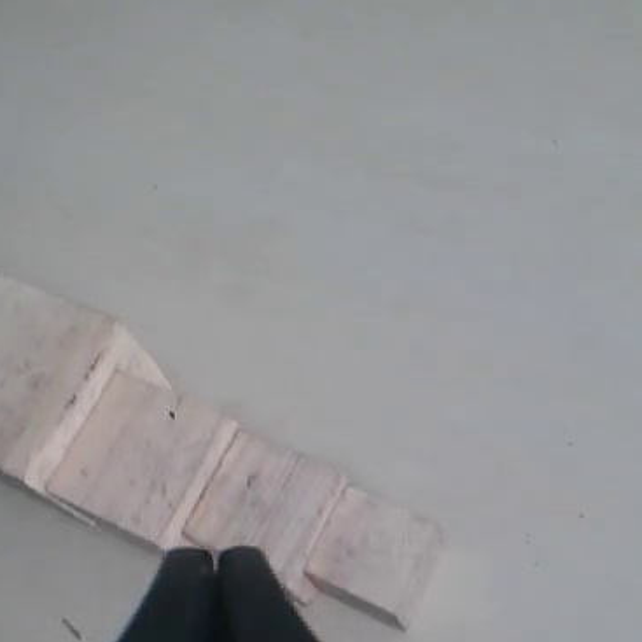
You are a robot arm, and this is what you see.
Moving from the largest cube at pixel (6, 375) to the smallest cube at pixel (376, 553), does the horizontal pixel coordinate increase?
Yes
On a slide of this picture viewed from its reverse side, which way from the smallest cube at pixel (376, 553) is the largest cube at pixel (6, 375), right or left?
Right
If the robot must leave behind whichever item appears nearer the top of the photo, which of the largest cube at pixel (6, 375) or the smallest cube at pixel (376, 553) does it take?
The smallest cube
